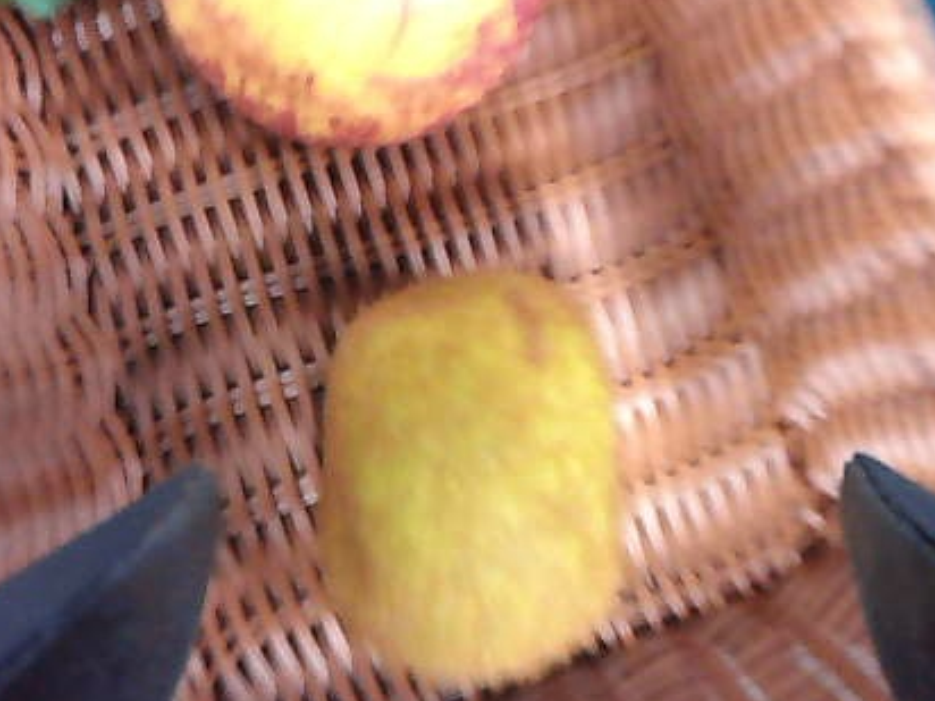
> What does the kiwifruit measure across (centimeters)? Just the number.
5.2
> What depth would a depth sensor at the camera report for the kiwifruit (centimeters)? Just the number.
16.3
